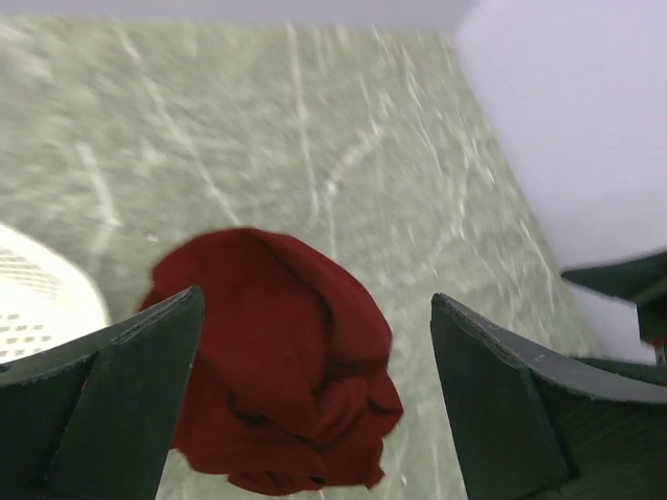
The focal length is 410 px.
**Question:** Find the depth of the point at column 314, row 206.
**Answer:** ~20.6 in

**Question:** Estimate how far from the lens the point at column 516, row 229 is.
**Answer:** ~26.4 in

**Question:** Estimate how far from the lens the point at column 145, row 167 is.
**Answer:** ~17.7 in

